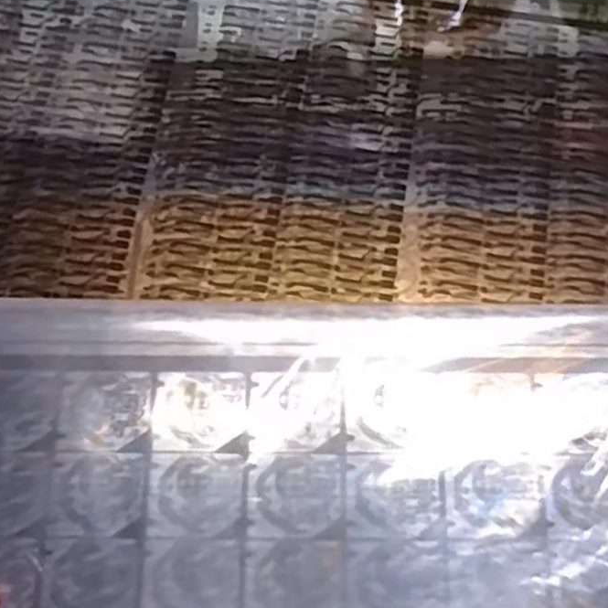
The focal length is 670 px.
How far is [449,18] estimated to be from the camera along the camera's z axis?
31.5 centimetres

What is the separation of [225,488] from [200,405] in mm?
34

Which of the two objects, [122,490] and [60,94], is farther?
[60,94]

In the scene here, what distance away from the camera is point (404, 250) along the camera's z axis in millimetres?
296

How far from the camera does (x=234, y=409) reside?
0.938ft

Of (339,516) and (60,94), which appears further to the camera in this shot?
(60,94)

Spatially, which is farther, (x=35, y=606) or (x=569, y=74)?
(x=569, y=74)

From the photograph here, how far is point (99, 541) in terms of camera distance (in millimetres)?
280

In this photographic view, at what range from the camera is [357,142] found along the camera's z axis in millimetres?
306

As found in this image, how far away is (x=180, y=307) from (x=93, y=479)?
0.08 meters

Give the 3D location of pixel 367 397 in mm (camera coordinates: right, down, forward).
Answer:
(26, 37, 285)

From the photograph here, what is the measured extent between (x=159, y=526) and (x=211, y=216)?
0.13 m

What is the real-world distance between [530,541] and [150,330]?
176 mm

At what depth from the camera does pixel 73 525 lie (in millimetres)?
281

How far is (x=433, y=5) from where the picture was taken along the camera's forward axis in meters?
0.32

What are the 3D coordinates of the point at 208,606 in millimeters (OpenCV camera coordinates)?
(-36, 114, 274)

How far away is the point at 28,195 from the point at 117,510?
0.14m

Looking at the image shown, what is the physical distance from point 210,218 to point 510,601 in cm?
19.6

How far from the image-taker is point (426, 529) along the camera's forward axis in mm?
275

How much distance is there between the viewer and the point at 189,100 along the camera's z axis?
311mm

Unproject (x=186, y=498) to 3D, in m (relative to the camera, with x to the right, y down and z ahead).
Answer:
(-0.046, 0.076, 0.281)
